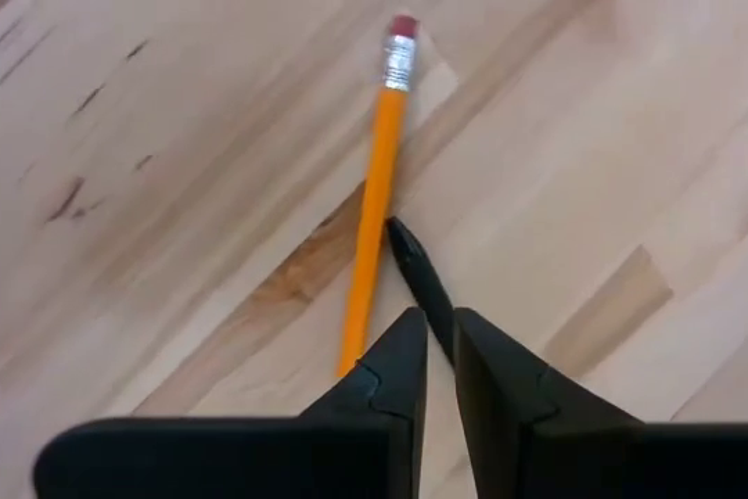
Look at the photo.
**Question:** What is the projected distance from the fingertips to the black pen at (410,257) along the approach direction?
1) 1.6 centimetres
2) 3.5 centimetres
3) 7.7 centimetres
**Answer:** 2

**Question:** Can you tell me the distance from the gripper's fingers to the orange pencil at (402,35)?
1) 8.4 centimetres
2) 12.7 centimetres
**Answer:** 1

